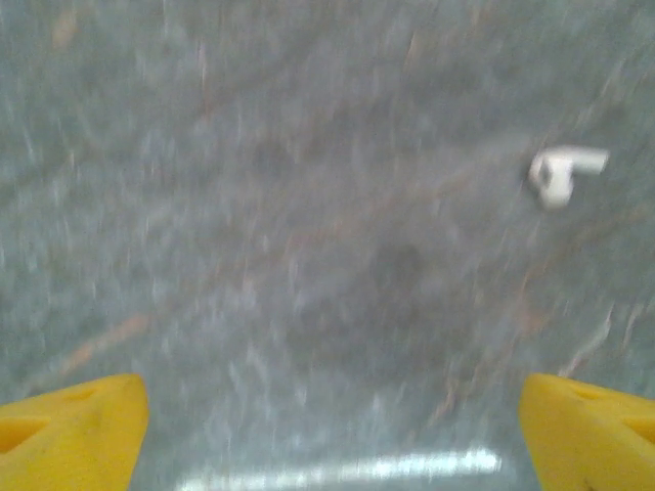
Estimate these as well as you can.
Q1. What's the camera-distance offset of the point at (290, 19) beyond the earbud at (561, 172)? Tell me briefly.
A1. Roughly 0.03m.

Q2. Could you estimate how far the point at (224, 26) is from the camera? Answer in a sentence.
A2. I'd estimate 0.21m.

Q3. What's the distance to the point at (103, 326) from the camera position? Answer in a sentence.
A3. Its depth is about 0.20m.

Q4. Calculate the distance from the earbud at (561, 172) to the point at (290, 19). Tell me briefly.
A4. About 0.15m apart.

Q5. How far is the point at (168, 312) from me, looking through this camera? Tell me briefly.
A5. About 0.20m from the camera.

